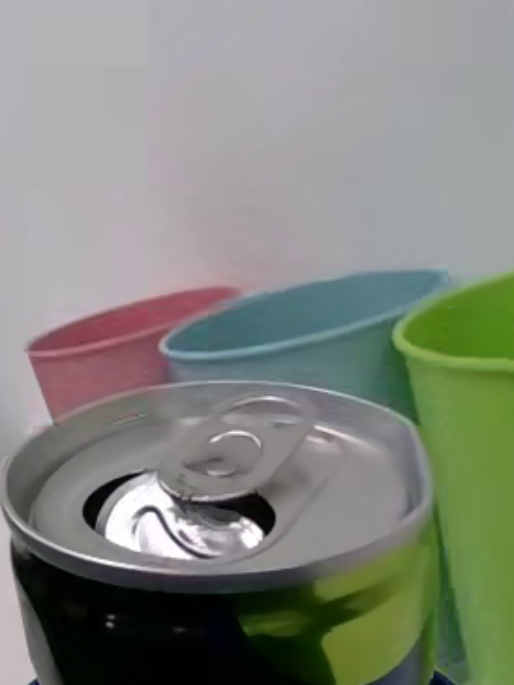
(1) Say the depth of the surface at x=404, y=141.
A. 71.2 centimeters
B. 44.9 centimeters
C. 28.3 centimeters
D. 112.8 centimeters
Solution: B. 44.9 centimeters
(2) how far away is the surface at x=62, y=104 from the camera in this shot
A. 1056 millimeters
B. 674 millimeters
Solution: B. 674 millimeters
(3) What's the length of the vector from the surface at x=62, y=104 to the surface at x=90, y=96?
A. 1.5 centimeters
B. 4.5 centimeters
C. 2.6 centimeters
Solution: B. 4.5 centimeters
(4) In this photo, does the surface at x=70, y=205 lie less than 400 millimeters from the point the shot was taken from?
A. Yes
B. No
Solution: B. No
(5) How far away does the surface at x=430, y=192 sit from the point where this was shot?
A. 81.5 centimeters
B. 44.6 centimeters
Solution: B. 44.6 centimeters
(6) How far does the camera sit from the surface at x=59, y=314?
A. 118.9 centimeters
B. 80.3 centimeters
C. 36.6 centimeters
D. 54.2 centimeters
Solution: B. 80.3 centimeters
